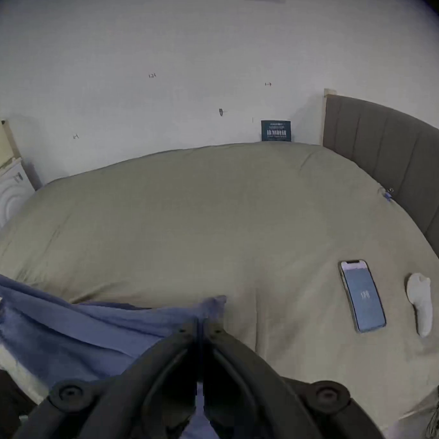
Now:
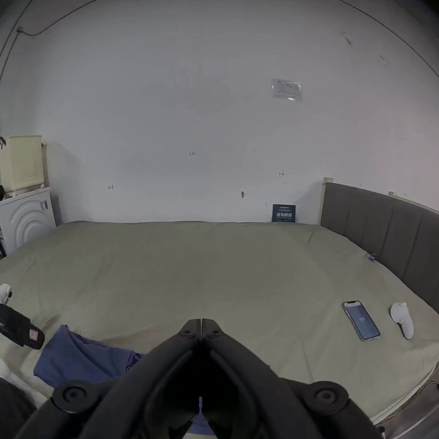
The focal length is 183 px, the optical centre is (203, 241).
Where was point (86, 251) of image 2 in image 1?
[50, 213]
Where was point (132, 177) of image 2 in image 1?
[94, 119]
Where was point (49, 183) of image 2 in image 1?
[20, 153]
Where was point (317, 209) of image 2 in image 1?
[317, 125]
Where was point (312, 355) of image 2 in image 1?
[269, 356]
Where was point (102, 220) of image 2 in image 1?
[76, 172]
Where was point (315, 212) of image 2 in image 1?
[315, 130]
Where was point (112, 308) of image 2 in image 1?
[54, 279]
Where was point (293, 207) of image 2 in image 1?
[287, 124]
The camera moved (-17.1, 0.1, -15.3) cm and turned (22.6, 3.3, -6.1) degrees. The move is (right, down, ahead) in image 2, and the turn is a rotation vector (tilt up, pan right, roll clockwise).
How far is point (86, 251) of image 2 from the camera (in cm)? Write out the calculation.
Match in image 1: (50, 213)
Lens distortion: too large to triangulate
Depth by eye ≈ 77.6 cm
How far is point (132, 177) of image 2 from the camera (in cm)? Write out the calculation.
Match in image 1: (94, 119)
Lens distortion: too large to triangulate
Depth by eye ≈ 121.9 cm
